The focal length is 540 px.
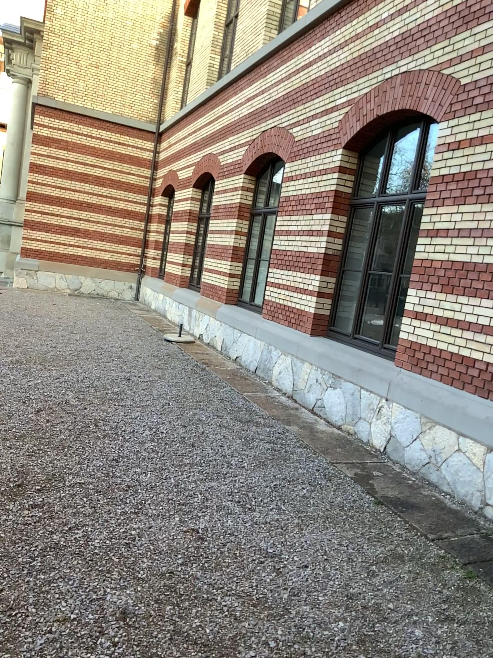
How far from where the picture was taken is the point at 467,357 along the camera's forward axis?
4.45 m

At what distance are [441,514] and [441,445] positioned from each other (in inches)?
29.0

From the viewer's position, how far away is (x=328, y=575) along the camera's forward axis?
2977mm

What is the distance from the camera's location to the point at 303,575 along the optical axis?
2943 mm

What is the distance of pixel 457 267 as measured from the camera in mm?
4637

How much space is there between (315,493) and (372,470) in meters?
0.83

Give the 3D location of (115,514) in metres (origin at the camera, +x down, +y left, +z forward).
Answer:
(1.18, 0.80, 3.33)

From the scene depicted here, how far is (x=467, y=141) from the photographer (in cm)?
470

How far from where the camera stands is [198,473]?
163 inches

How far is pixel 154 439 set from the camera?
473 cm

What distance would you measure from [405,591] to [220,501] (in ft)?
4.31

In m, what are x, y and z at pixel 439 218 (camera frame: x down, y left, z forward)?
(-0.94, -1.76, 4.93)

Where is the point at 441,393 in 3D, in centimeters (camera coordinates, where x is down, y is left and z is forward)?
(61, -168, 466)

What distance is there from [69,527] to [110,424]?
1.85 m

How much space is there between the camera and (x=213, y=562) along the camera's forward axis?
2949mm

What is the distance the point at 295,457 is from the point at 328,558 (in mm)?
1617

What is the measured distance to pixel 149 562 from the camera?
2865 millimetres

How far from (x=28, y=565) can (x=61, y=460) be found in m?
1.36
